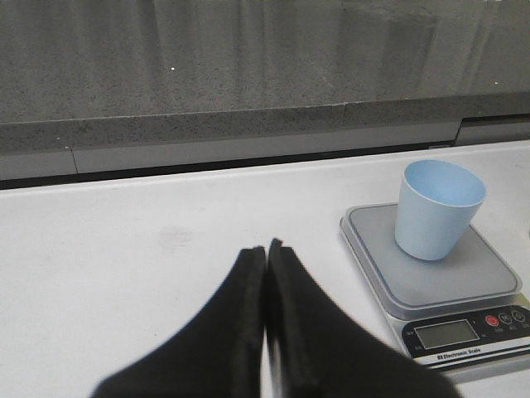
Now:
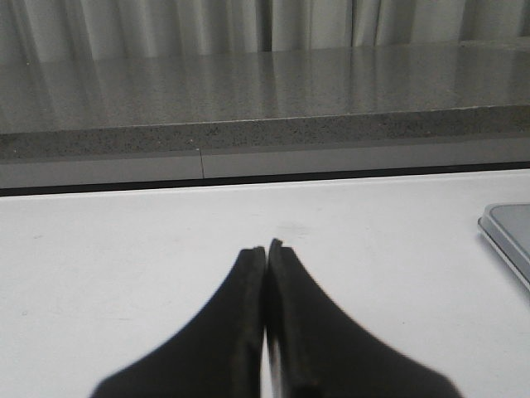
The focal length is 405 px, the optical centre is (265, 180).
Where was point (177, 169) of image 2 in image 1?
[45, 166]
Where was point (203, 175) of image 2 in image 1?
[75, 169]
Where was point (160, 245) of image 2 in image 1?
[29, 265]
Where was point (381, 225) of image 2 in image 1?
[259, 225]
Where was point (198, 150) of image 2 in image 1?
[67, 148]
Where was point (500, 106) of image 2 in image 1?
[366, 102]
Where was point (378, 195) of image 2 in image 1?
[258, 188]
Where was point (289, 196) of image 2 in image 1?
[172, 193]
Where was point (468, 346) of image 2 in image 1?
hidden
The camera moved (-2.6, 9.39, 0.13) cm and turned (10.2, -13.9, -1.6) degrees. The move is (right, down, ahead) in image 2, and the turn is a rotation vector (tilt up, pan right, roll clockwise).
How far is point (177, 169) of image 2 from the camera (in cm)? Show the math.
Match in image 1: (45, 166)
Lens distortion: small
Without the rotation = (45, 166) rotated by (-10.2, 13.9, 1.6) degrees = (158, 232)
Parallax in y = 232 − 169 = 63 px
Pixels from centre = 232 − 180 = 52 px
Depth = (focal length × move down − pixels from centre × move ahead) ÷ parallax = (405 × 9.39 − 52 × 0.13) ÷ 63 = (3802.95 − 6.76) ÷ 63 = 3796.19 ÷ 63 = 60.3 cm
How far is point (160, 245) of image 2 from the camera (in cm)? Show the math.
Match in image 1: (29, 265)
Lens distortion: small
Without the rotation = (29, 265) rotated by (-10.2, 13.9, 1.6) degrees = (135, 326)
Parallax in y = 326 − 245 = 81 px
Pixels from centre = 326 − 180 = 146 px
Depth = (focal length × move down − pixels from centre × move ahead) ÷ parallax = (405 × 9.39 − 146 × 0.13) ÷ 81 = (3802.95 − 18.98) ÷ 81 = 3783.97 ÷ 81 = 46.7 cm
